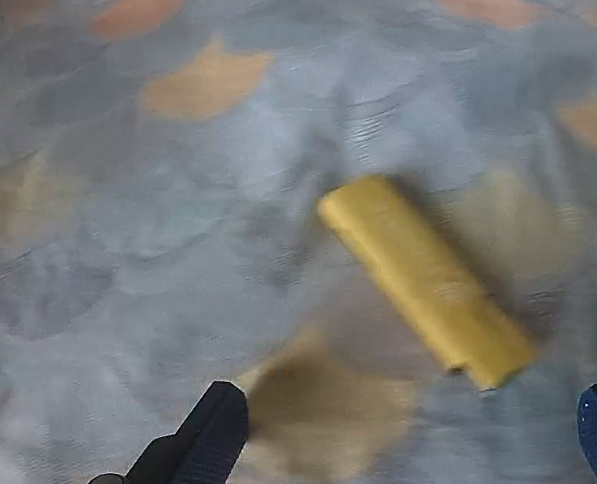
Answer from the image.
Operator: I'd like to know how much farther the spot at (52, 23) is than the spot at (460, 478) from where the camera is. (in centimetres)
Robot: 13.1
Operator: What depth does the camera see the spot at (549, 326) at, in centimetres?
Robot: 13.5
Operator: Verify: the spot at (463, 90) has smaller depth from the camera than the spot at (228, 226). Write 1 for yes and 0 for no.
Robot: 0
